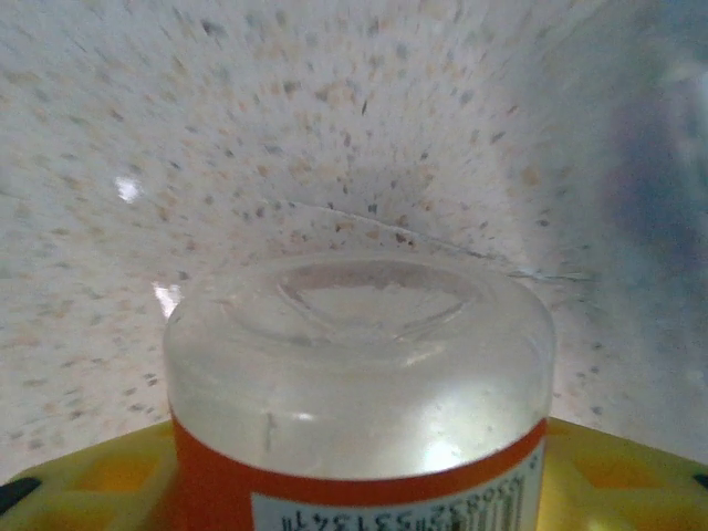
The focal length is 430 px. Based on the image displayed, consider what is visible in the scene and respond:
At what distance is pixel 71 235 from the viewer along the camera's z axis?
126 mm

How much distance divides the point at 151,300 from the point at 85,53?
2.79 inches

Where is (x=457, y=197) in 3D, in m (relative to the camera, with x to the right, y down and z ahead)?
(0.028, -0.020, 0.121)

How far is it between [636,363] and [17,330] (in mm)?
187

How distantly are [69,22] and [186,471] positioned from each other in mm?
122

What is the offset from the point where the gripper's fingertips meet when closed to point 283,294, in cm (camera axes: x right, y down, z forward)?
(-2.2, -2.7, 3.1)

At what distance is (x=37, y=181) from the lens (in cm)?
12.4

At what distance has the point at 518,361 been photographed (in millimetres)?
117

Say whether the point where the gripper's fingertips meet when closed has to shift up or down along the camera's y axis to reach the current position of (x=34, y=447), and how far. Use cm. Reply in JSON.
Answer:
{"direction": "down", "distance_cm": 2.2}

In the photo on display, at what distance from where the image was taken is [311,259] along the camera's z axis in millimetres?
125

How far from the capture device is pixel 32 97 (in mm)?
120

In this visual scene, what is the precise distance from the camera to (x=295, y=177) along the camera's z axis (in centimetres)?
12.2

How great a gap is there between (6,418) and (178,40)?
127 millimetres

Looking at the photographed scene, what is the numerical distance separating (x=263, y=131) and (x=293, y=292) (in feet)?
0.151

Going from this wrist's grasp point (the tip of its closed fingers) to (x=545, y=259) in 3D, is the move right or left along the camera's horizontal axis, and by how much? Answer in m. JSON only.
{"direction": "right", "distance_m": 0.053}

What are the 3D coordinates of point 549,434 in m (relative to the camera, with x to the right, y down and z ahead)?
(0.034, 0.029, 0.076)

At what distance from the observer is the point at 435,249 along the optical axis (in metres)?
0.124

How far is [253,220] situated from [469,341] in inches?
2.69

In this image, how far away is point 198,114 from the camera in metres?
0.120

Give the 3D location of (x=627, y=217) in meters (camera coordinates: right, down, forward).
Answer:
(0.077, -0.015, 0.121)

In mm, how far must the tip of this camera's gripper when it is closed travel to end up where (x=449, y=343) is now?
34

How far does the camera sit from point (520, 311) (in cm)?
12.4
